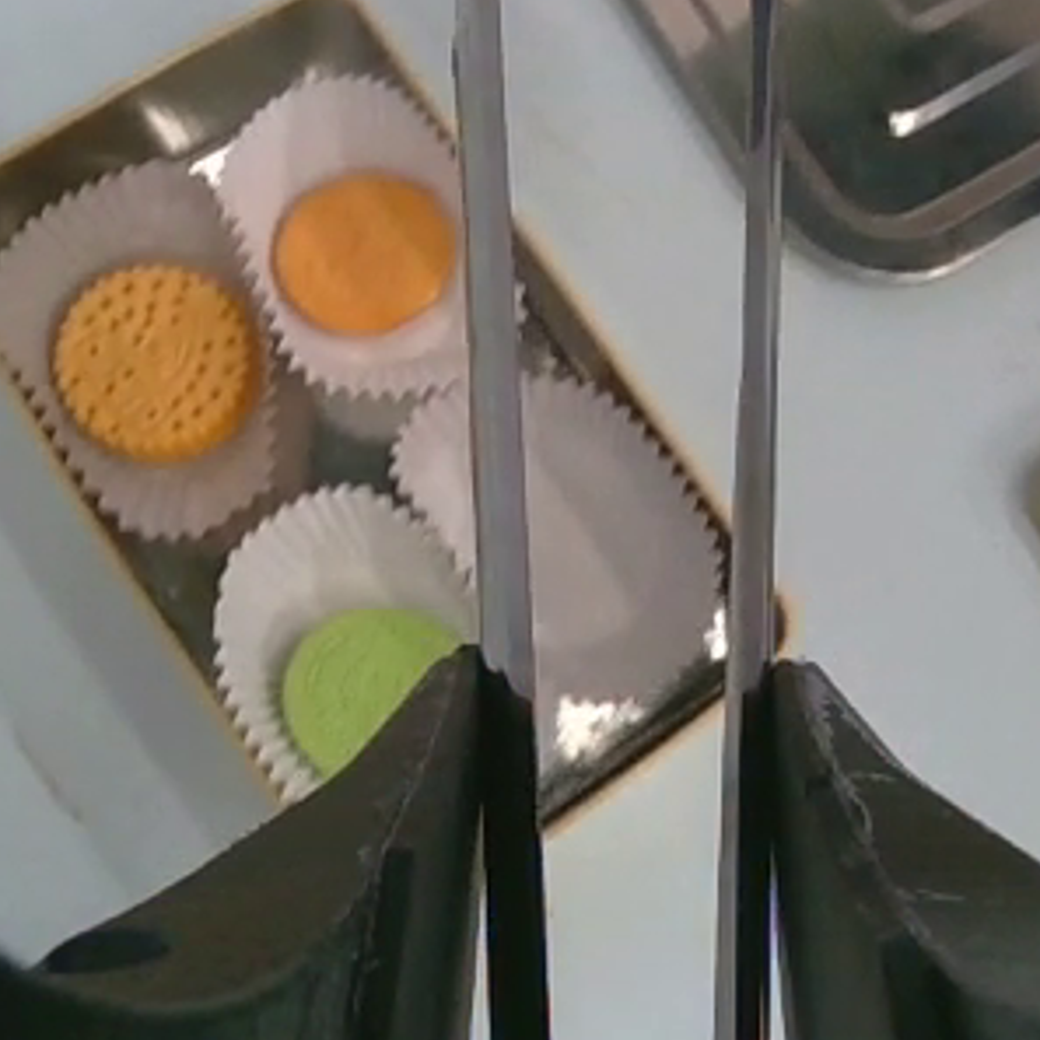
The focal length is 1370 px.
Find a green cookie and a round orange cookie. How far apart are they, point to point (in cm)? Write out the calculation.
Green cookie: at (344, 681), depth ≈ 31.8 cm
Round orange cookie: at (362, 246), depth ≈ 34.2 cm
Difference in the image plane ≈ 10.6 cm
Depth difference = 34.2 − 31.8 = 2.4 cm
Total distance = √(difference in the image plane² + depth difference²) = √(10.6² + 2.4²) = 10.9 cm
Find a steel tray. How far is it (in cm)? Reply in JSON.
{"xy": [183, 106], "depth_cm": 32.1}
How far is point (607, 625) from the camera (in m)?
0.325
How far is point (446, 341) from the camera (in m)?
0.343
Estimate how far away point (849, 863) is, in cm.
9.4
